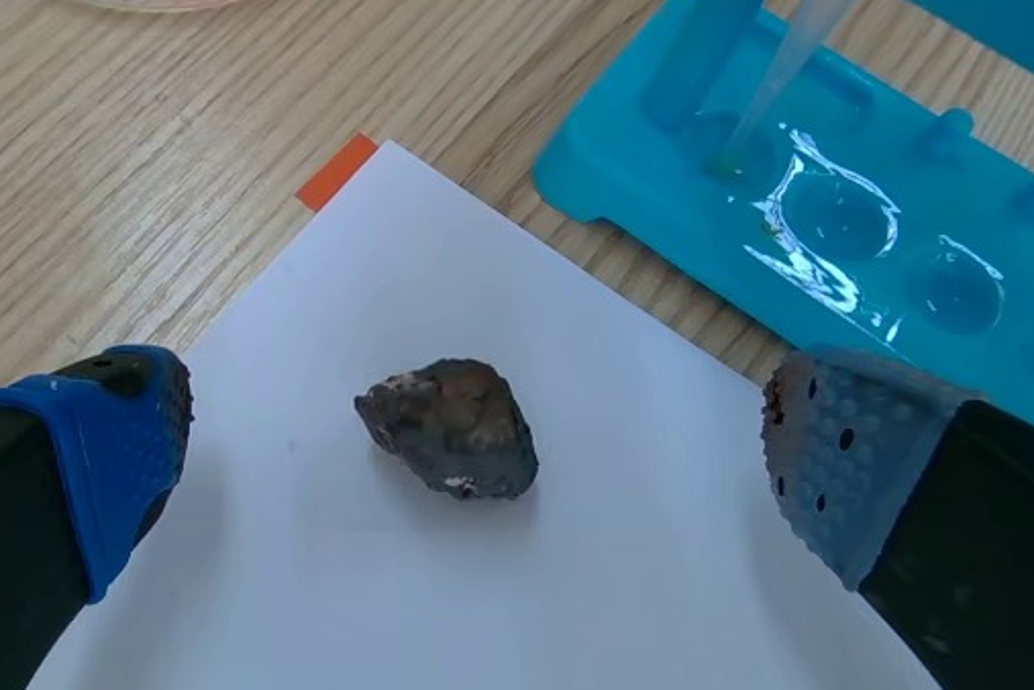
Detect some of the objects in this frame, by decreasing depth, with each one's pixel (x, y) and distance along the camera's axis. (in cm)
- orange tape piece: [321, 188], 14.8 cm
- dark brown rock: [459, 425], 11.1 cm

